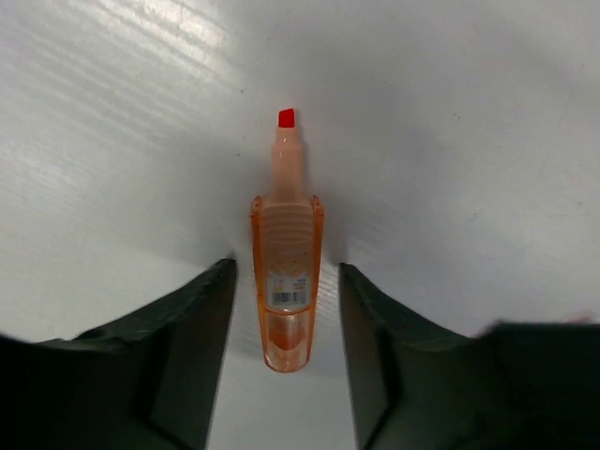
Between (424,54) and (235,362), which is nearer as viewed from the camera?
(424,54)

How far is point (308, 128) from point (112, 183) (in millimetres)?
74

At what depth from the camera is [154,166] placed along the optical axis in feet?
0.43

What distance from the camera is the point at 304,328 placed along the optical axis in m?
0.16

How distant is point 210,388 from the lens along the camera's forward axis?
11.2 centimetres

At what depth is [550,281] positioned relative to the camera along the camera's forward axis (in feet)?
0.55

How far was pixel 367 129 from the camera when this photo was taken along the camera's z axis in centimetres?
13.2

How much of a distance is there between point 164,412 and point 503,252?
147 mm

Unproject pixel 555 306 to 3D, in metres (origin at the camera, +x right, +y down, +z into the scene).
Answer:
(0.123, 0.037, 0.175)

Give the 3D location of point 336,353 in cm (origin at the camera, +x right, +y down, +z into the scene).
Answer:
(1.7, 6.0, 17.7)

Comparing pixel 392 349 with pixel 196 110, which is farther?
pixel 196 110

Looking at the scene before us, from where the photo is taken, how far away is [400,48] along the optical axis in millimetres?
122

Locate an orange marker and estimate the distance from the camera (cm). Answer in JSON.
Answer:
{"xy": [286, 254], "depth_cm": 13.7}

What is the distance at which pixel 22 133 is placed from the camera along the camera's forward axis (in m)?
0.12

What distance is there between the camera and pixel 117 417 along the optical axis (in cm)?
6.1

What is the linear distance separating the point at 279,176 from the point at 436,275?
8.4cm

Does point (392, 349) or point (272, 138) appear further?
point (272, 138)

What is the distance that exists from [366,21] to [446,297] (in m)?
0.12
